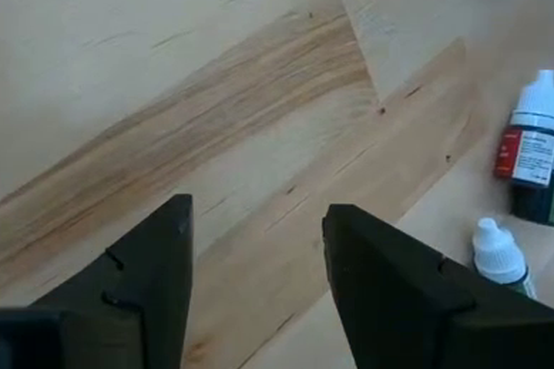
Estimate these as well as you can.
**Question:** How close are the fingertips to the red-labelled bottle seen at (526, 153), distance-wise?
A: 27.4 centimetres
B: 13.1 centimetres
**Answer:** B: 13.1 centimetres

